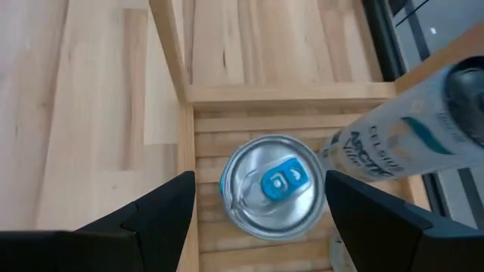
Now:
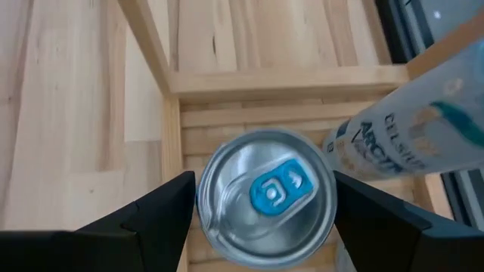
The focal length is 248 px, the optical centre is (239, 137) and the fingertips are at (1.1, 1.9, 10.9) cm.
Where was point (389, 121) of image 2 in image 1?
[373, 131]
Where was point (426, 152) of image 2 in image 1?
[400, 156]
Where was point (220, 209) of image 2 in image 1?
[239, 194]
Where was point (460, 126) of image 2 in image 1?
[424, 137]
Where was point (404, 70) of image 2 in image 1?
[392, 86]
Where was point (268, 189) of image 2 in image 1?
[274, 181]
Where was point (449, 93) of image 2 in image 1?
[415, 111]
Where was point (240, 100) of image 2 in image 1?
[246, 109]
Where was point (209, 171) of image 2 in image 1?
[230, 167]
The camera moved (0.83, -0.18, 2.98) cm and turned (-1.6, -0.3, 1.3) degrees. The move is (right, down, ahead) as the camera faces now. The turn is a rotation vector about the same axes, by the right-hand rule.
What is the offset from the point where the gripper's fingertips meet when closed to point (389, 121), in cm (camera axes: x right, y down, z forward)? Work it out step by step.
Same point in image 1: (373, 131)
Lens distortion: small
With the camera's turn undone = (373, 131) rotated by (1.6, 0.3, -1.3) degrees = (375, 121)
Parallax in x = 375 - 389 = -14 px
Pixels from centre = 375 - 239 = 136 px
Depth = (focal length · move right - pixels from centre · move ahead) / parallax = (248 · 0.83 - 136 · 2.98) / (-14) = (205.84 - 405.28) / (-14) = -199.44 / (-14) = 14.2 cm
Right of the camera = (x - centre x) · depth / focal length = (389 - 239) · 14.2 / 248 = 8.6 cm
Down from the camera = (y - centre y) · depth / focal length = (121 - 137) · 14.2 / 248 = -0.9 cm
Offset = (right, down, depth) - fingertips = (8.6, -0.9, 14.2) - (1.1, 1.9, 10.9) = (7.5, -2.8, 3.3) cm
If I closed now, would that point be between the fingertips? no
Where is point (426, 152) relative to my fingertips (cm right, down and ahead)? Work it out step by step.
Same point in image 1: (400, 156)
Lens distortion: small
With the camera's turn undone = (400, 156) rotated by (1.6, 0.3, -1.3) degrees = (402, 145)
Parallax in x = 402 - 426 = -24 px
Pixels from centre = 402 - 239 = 163 px
Depth = (focal length · move right - pixels from centre · move ahead) / parallax = (248 · 0.83 - 163 · 2.98) / (-24) = (205.84 - 485.74) / (-24) = -279.9 / (-24) = 11.7 cm
Right of the camera ≈ 9.0 cm
Down from the camera ≈ 0.7 cm
Offset = (right, down, depth) - fingertips = (9.0, 0.7, 11.7) - (1.1, 1.9, 10.9) = (7.9, -1.2, 0.8) cm
If I closed now, would that point be between the fingertips? no
